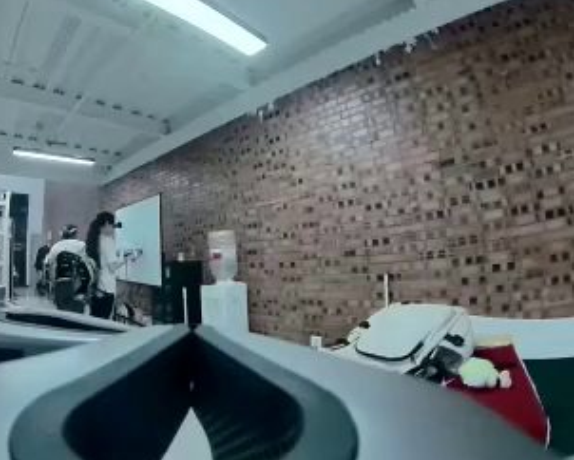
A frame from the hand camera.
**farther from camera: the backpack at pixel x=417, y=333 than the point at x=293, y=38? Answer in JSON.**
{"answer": false}

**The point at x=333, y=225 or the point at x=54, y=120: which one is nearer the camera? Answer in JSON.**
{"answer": "point at x=333, y=225"}

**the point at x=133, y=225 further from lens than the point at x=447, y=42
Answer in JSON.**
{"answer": true}

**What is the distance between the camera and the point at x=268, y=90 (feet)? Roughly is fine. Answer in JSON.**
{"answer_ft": 8}

